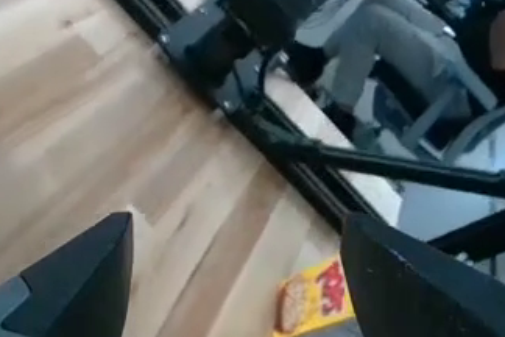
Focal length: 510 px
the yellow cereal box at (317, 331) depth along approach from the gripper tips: 11.0 in
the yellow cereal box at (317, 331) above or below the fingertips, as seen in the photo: Below
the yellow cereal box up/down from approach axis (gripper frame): Down 10.2 in
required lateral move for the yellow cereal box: Right
